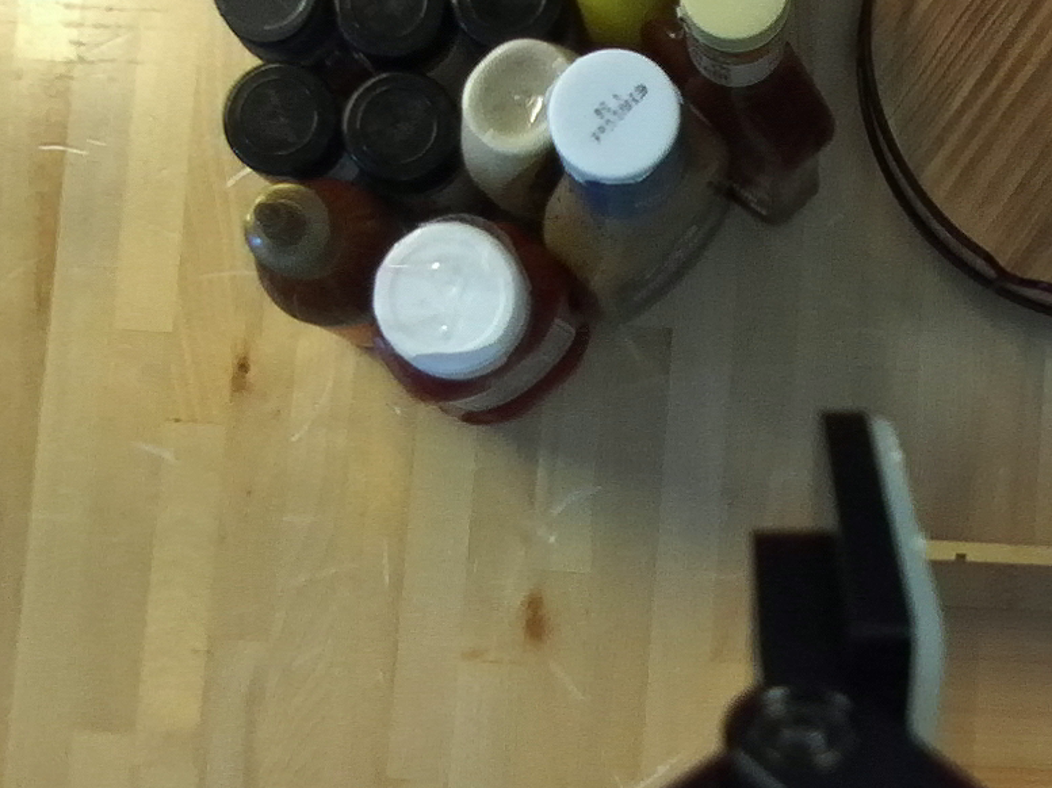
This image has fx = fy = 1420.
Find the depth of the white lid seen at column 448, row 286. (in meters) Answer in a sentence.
The estimated depth of the white lid seen at column 448, row 286 from the camera is 0.49 meters.
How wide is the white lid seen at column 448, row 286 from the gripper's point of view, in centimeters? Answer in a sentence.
The real width of the white lid seen at column 448, row 286 is roughly 5 centimeters.
